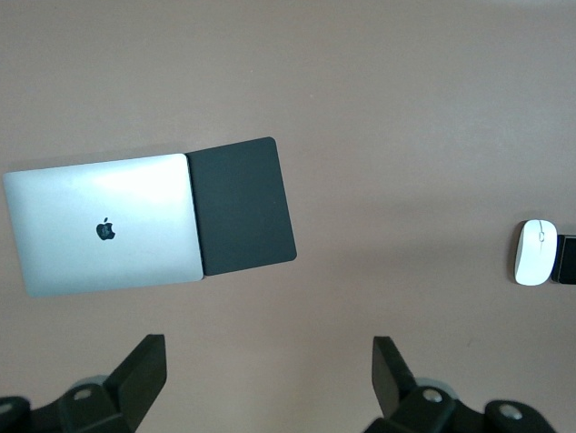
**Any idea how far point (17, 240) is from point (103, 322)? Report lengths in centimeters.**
They're about 19.5 cm apart.

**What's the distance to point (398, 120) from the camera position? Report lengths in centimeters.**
57.4 cm from the camera.

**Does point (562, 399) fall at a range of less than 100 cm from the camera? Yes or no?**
yes

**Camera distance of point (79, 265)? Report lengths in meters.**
Somewhere near 0.589 m.

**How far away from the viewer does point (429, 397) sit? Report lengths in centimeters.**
I'd estimate 10.2 cm.

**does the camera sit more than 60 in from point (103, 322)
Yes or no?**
no

